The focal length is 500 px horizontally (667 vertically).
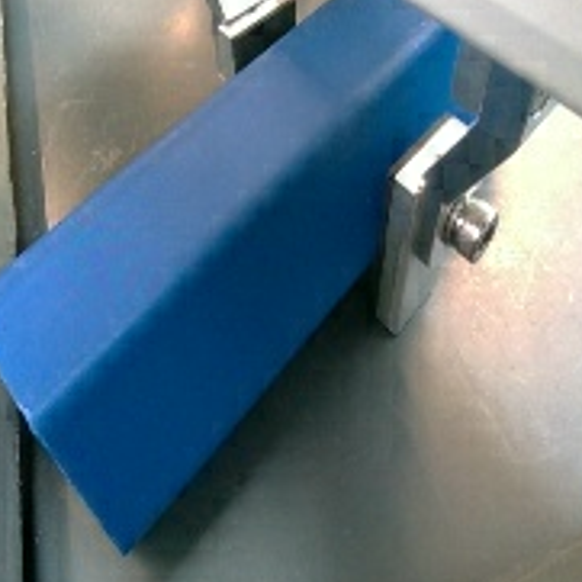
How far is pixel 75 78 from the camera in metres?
0.192

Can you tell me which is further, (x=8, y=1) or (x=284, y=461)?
(x=8, y=1)

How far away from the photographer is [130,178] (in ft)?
0.388

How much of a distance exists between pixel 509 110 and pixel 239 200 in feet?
0.193

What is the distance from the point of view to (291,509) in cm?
11.4

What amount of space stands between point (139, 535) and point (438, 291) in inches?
3.57

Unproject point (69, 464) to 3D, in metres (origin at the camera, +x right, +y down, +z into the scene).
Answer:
(-0.043, 0.025, 0.096)

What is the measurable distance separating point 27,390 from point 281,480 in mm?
56

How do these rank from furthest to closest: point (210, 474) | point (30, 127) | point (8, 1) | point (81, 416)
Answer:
point (8, 1) → point (30, 127) → point (210, 474) → point (81, 416)

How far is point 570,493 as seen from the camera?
11.2cm

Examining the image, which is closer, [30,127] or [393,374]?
[393,374]

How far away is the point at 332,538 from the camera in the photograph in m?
0.110

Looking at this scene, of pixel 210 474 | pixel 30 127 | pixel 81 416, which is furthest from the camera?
pixel 30 127

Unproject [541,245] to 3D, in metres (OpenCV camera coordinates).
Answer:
(0.074, -0.010, 0.146)

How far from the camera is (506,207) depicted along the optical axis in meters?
0.153

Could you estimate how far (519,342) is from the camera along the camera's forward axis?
0.131 meters

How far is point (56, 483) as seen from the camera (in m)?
0.119

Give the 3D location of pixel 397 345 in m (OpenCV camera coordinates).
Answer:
(0.028, 0.011, 0.133)

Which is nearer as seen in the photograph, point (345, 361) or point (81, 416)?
point (81, 416)

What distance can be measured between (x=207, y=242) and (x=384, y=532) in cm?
6.2

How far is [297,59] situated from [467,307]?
6.8 cm

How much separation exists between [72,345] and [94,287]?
0.035 feet

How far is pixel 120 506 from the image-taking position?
0.351ft
